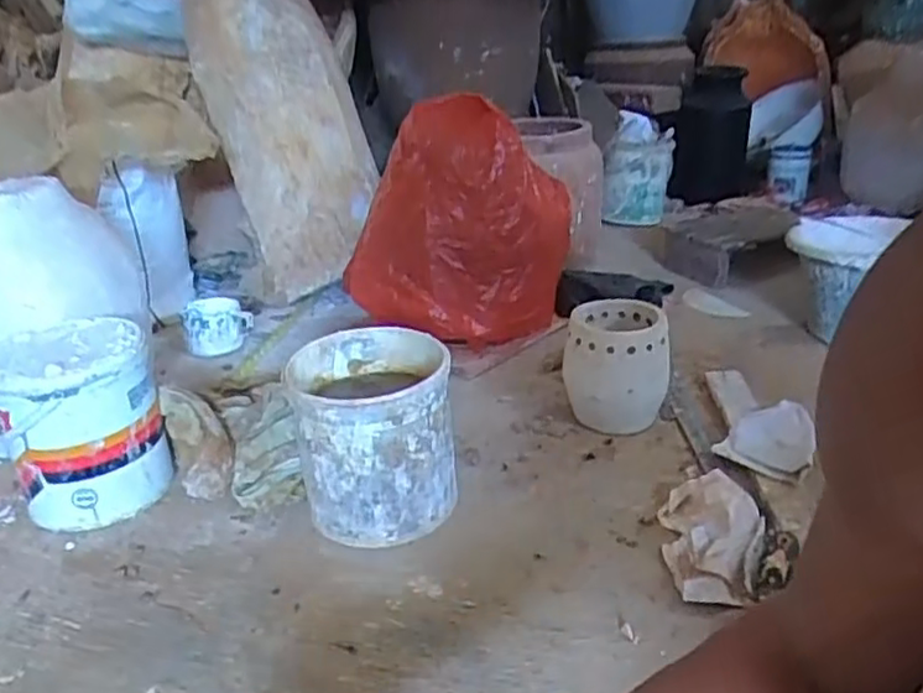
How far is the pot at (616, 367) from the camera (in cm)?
103.5
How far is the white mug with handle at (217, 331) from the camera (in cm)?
134.9
